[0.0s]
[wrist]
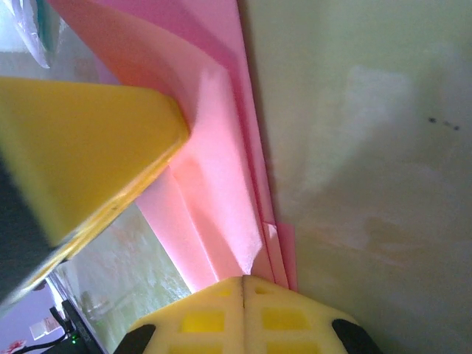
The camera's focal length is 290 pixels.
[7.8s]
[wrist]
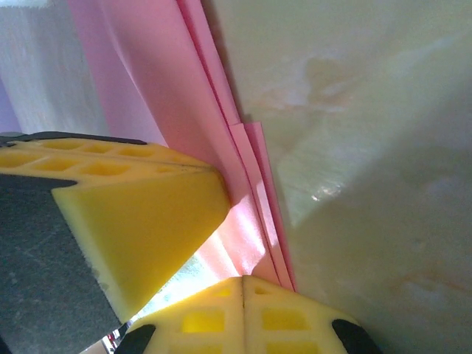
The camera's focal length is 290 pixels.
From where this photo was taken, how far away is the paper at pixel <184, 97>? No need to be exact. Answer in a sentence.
The paper at pixel <184, 97> sits about 0.08m away.

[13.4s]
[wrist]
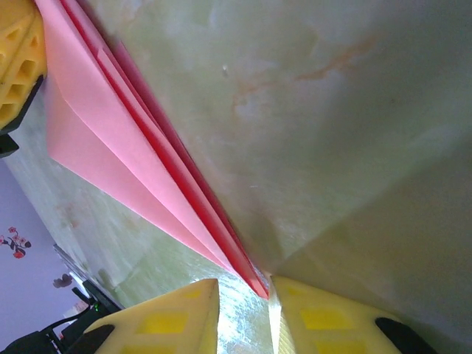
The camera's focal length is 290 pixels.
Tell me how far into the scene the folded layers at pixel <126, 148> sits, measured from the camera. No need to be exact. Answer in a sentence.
I'd say 0.11m.

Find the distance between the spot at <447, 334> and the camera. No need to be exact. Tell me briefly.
About 0.06m.

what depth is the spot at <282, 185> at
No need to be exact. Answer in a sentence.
The spot at <282, 185> sits about 0.07m away.

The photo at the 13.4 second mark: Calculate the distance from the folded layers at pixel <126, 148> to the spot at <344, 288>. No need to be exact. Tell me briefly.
Looks like 0.09m.

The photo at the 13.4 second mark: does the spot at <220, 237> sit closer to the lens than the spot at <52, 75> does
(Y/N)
Y.

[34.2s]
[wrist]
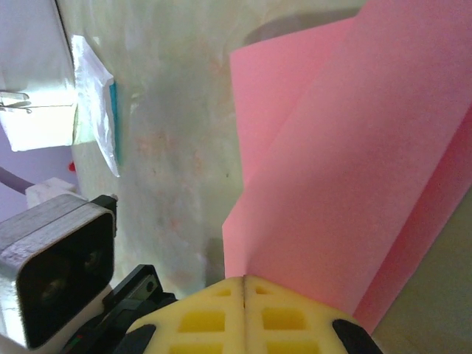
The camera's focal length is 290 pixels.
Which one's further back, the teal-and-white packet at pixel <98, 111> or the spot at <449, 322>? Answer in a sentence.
The teal-and-white packet at pixel <98, 111> lies farther out.

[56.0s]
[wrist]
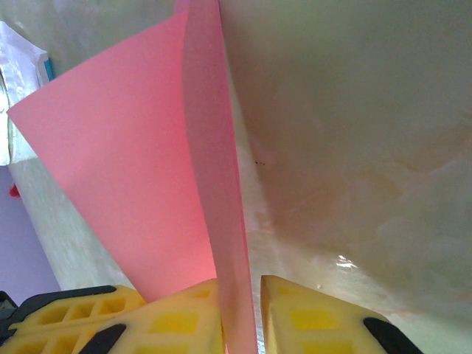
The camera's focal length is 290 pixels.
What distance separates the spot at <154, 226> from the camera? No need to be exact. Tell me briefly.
Around 0.13m.

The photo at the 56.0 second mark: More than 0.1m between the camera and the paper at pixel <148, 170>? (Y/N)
Y.

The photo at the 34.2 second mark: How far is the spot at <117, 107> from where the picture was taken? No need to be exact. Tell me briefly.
0.24m from the camera.

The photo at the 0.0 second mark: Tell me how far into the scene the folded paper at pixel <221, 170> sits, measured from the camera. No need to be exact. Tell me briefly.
0.09m or so.

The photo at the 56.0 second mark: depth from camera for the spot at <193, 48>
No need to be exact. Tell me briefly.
Depth: 0.10m.

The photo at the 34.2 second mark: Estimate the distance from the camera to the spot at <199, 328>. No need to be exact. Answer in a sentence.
The spot at <199, 328> sits about 0.07m away.

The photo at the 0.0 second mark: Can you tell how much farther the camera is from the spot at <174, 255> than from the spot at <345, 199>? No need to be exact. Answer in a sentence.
It's 0.07m farther away.

